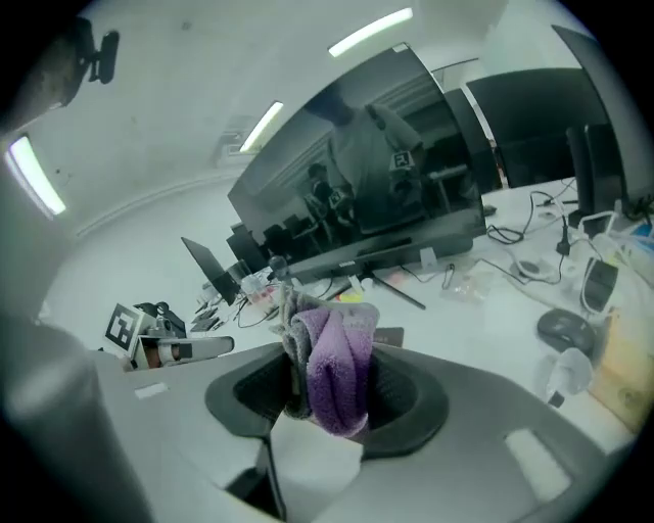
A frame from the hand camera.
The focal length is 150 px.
1. I need to know if the cloth at (335, 368) is closer than 50mm to the camera.
nope
2. I need to know if the spot at pixel (300, 214) is closer than 180mm to the camera.
nope
3. I need to know if the spot at pixel (220, 150) is closer than 1000mm to the camera.
nope
4. I need to know if the spot at pixel (408, 263) is closer than 200mm to the camera.
nope
